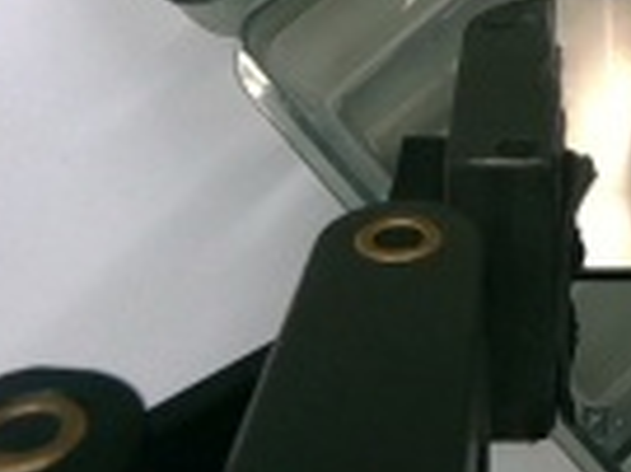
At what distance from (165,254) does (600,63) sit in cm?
8.5

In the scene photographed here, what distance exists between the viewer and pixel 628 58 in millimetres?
94

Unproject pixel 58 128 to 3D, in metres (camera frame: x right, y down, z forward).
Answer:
(-0.038, -0.017, 0.168)

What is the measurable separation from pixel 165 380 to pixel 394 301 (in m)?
0.10

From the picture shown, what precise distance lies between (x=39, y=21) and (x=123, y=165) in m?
0.03

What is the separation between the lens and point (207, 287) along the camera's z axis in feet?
0.53

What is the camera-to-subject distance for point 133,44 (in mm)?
167

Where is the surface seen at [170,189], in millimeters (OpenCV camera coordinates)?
(-21, -7, 163)

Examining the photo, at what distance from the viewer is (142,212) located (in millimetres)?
163

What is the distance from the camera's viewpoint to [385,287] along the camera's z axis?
0.07 m

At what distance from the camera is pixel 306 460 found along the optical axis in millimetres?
59

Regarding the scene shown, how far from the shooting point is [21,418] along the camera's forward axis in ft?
0.22

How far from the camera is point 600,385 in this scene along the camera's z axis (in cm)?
14.3

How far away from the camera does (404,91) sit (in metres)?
0.15

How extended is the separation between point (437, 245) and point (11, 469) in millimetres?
30

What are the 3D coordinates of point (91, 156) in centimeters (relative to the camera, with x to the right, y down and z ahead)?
(-3.3, -1.3, 16.6)

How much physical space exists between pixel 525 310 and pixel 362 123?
0.257ft
